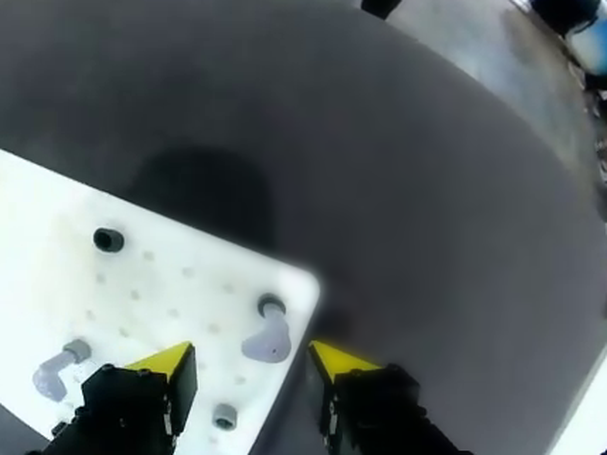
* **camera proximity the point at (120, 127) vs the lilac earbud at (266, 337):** The lilac earbud at (266, 337)
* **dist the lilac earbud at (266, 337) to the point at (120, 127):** 4.9 inches
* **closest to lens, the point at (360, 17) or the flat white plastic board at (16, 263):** The flat white plastic board at (16, 263)
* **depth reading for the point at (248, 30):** 5.8 inches
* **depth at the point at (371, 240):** 5.7 inches
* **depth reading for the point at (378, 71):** 6.2 inches
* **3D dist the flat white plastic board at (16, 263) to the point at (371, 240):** 7.5 inches
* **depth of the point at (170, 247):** 4.8 inches
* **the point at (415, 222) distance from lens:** 5.9 inches
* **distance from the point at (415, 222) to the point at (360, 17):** 5.4 inches
